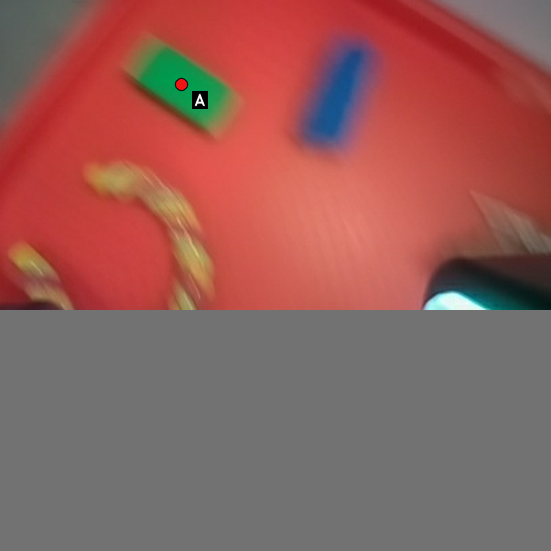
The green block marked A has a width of 3.1 centimetres.
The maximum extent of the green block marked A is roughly 6.3 centimetres.
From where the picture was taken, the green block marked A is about 26.4 centimetres away.
